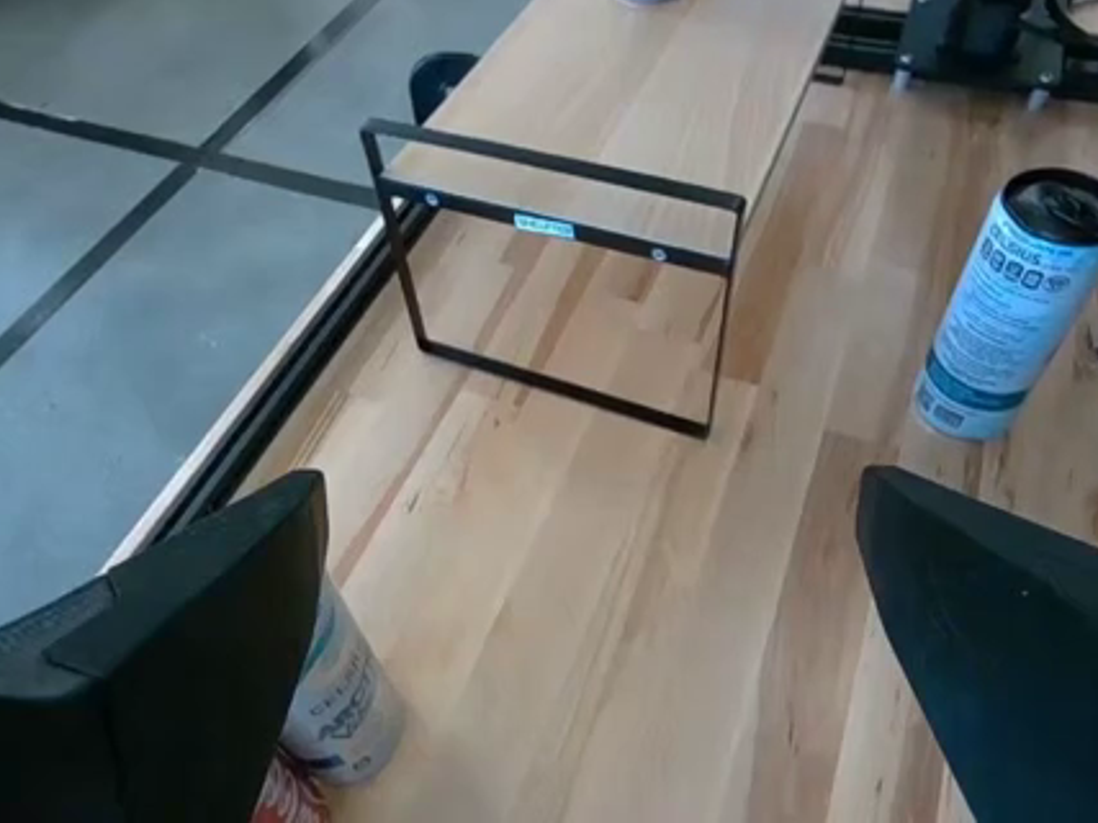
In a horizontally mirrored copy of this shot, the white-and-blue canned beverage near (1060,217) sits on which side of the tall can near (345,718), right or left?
left
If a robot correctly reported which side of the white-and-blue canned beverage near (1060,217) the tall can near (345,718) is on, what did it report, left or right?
left
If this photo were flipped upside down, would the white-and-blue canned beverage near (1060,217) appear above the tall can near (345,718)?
no
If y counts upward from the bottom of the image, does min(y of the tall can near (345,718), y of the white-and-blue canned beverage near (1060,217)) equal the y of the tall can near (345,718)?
yes
